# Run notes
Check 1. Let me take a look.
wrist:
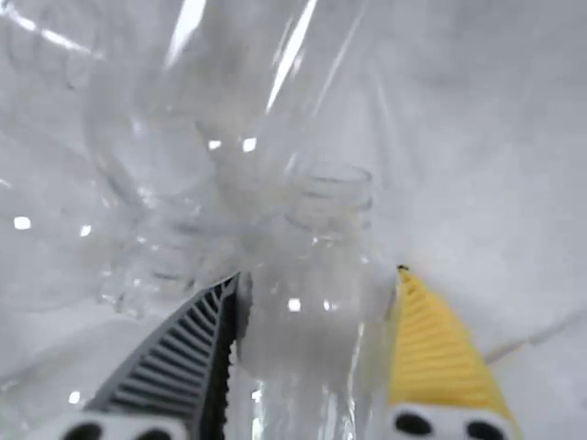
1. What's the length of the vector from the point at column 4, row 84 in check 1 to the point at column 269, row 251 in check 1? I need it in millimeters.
96 millimeters
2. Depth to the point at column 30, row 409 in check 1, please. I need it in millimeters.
181 millimeters
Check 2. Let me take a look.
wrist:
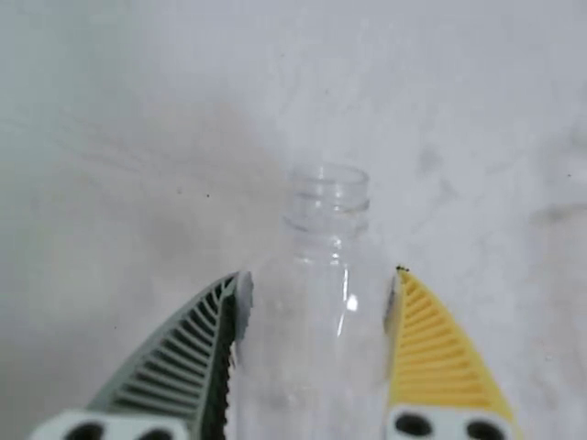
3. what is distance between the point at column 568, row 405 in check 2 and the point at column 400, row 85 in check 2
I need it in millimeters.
143 millimeters
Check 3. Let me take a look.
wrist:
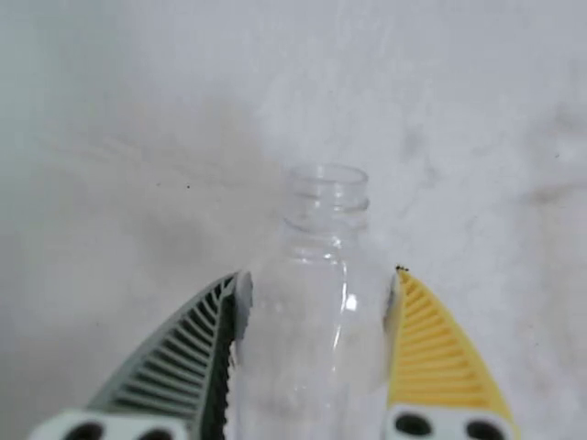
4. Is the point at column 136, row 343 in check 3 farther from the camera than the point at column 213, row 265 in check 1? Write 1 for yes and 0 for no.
1
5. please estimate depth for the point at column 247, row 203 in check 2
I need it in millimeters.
171 millimeters
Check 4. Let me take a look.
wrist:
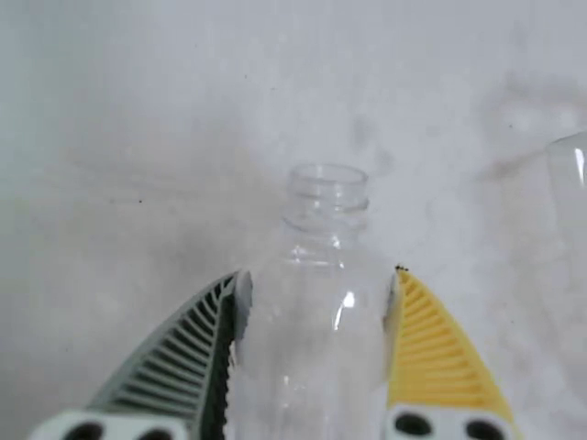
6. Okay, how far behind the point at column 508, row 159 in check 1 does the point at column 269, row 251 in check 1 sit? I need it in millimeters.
24 millimeters
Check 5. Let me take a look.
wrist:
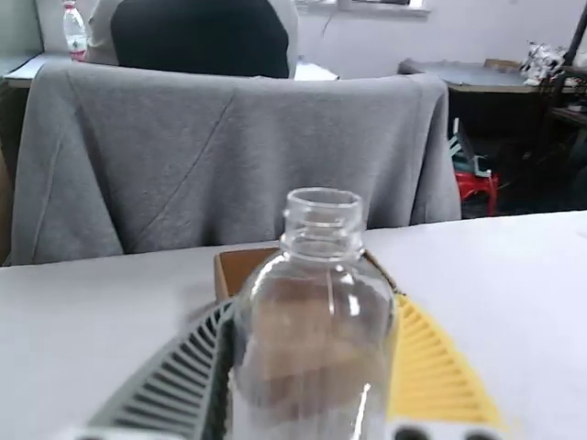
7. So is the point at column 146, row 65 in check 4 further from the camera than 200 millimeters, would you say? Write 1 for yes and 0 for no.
0
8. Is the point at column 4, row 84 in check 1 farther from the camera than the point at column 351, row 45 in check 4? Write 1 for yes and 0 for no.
0
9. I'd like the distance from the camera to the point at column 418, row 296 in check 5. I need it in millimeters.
473 millimeters
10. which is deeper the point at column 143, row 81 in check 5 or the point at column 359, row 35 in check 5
the point at column 359, row 35 in check 5
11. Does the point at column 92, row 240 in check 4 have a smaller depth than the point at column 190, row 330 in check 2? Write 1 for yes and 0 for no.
0
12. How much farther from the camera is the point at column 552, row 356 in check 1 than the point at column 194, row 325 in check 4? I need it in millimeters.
22 millimeters
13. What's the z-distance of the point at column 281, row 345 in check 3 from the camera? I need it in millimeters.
153 millimeters
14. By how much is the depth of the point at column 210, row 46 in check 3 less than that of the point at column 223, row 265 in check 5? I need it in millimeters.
290 millimeters
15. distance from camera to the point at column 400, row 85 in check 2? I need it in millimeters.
170 millimeters
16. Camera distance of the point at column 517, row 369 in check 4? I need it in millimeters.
155 millimeters
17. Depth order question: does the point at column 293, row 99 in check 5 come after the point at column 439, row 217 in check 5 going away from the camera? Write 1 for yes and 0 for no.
0
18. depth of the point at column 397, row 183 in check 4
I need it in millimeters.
161 millimeters
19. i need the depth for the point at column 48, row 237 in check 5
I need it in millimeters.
510 millimeters
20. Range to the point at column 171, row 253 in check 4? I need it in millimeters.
167 millimeters
